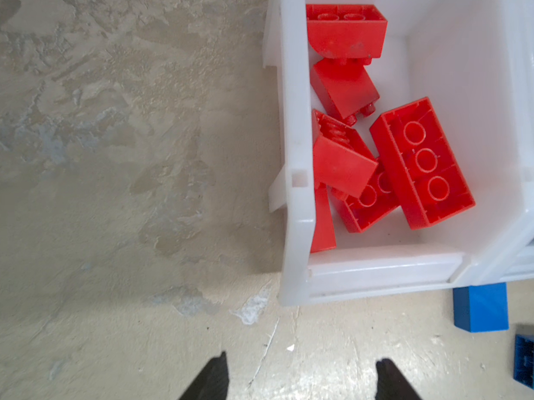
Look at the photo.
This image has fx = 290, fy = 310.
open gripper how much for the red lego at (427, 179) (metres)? It's about 0.037 m across.
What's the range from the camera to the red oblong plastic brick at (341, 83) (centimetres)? Roughly 18.7 cm.
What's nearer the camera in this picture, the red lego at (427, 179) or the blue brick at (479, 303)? The red lego is in front.
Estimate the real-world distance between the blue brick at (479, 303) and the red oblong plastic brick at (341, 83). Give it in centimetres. Just about 16.8 cm.
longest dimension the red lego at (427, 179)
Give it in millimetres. Around 64 mm long.
